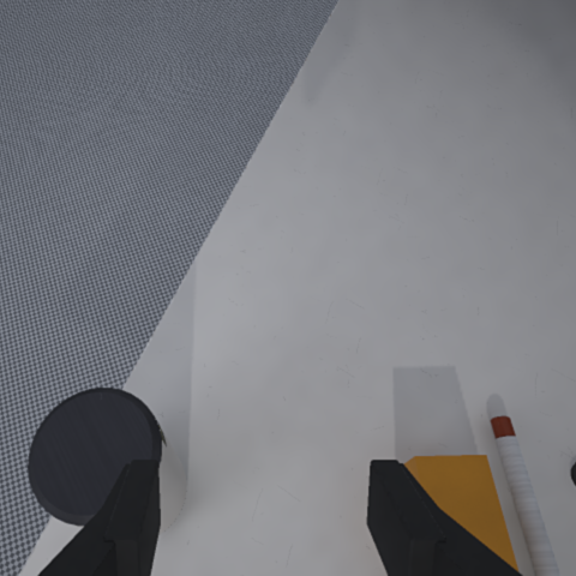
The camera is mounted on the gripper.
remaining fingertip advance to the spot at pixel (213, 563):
15 cm
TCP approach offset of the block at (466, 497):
13 cm
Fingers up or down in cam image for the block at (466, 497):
down
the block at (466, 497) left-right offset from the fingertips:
13 cm right
